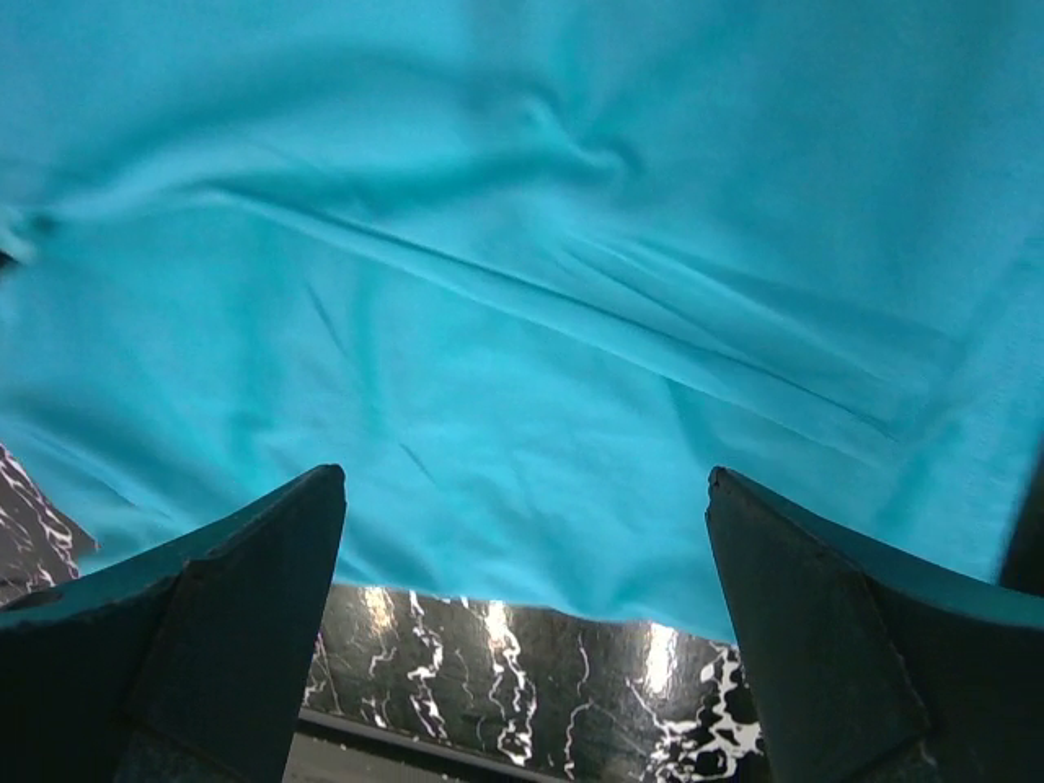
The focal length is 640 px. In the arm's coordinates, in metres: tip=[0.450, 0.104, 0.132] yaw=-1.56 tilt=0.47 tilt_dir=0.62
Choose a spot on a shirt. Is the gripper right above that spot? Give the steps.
Shirt: pixel (539, 263)
Where the gripper would land: (609, 308)
Offset right in the image ≈ -0.029 m
Offset up in the image ≈ 0.016 m
Image right, in the arm's axes = (cos(yaw), sin(yaw)) = (cos(-1.56), sin(-1.56)) = (0.011, -1.000)
Image up, in the arm's axes = (-sin(yaw), cos(yaw)) = (1.000, 0.011)
Move = offset right * image right + offset up * image up = -0.029 * (0.011, -1.000) + 0.016 * (1.000, 0.011) = (0.016, 0.029) m
Goal = tip + move = (0.450, 0.104) + (0.016, 0.029) = (0.466, 0.133) m
Length of the move = sqrt(0.016^2 + 0.029^2) = 0.033 m
Lined up (within 0.02 m)? 0.033 >= 0.02, so no
